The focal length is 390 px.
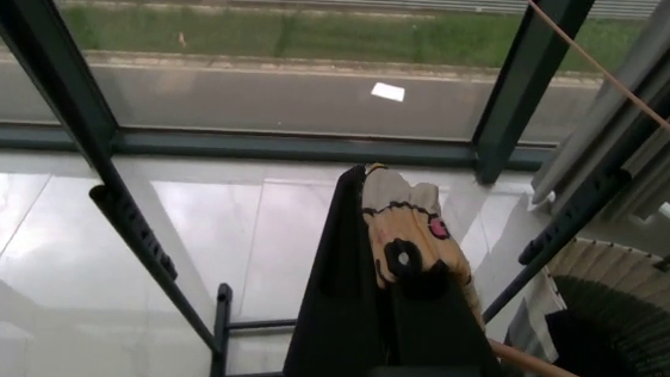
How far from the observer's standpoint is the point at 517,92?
4.025 feet

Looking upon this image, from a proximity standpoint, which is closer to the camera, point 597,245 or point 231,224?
point 597,245

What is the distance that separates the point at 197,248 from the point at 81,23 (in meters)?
0.790

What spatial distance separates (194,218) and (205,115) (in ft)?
1.316

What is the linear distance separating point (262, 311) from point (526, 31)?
1177mm

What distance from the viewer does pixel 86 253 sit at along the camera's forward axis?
1.229 meters

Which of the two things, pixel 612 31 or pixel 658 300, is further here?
pixel 612 31

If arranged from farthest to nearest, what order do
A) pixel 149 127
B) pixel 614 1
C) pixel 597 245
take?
1. pixel 149 127
2. pixel 614 1
3. pixel 597 245

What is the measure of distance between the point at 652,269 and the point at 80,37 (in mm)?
1687

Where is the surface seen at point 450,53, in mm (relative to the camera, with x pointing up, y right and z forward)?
(438, 372, 1257)

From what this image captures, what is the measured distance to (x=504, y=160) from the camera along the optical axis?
1377 millimetres

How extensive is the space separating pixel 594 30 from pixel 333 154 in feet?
2.985

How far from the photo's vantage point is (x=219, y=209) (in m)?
1.349

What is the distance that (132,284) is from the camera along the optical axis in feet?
3.863

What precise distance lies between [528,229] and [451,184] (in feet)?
1.017

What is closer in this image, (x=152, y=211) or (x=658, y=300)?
(x=658, y=300)

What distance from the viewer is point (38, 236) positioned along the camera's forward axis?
125.3cm

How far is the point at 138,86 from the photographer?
53.62 inches

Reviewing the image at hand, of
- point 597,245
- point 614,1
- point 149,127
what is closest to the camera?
point 597,245

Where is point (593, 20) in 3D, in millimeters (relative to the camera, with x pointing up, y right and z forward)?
(489, 752, 1125)

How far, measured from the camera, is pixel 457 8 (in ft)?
3.775

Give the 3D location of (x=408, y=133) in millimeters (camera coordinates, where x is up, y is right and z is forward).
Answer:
(213, 282, 1505)

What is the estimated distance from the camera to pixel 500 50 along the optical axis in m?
1.253
